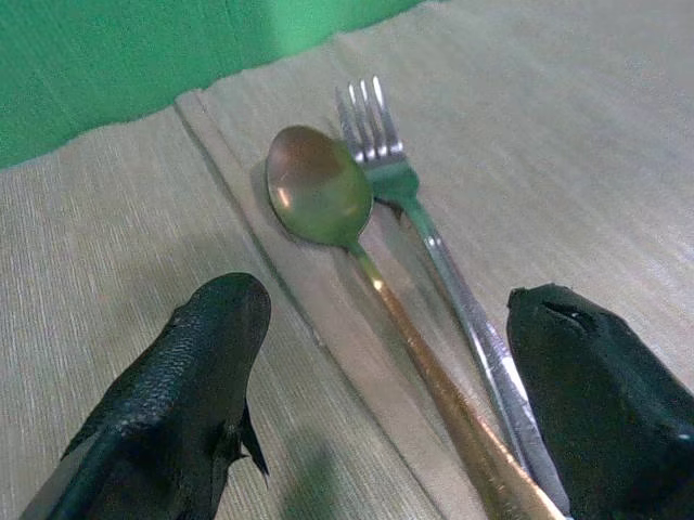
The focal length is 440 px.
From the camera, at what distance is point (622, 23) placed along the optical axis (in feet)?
0.875

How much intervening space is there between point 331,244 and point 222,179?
0.072 m

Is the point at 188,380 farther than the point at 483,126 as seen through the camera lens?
No

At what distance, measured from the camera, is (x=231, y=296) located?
0.086 m

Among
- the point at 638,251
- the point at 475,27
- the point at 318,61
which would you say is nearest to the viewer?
the point at 638,251

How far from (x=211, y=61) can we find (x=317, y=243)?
113 millimetres

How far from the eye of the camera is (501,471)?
0.132 m

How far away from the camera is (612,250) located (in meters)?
0.176

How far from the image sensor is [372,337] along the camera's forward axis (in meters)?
0.162

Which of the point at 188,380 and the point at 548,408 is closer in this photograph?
the point at 188,380

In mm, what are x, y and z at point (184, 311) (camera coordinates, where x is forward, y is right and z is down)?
(80, -30, 10)

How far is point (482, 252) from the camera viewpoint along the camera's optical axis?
179 mm

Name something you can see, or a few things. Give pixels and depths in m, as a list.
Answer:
- spoon (320,189): 0.188 m
- fork (373,129): 0.219 m

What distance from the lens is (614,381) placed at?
6.6 centimetres

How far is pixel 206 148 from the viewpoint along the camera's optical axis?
0.225 m

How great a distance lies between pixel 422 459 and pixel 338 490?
1.07 inches

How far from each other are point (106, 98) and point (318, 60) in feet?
0.361

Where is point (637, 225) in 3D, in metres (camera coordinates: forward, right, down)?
(0.182, 0.119, -0.014)
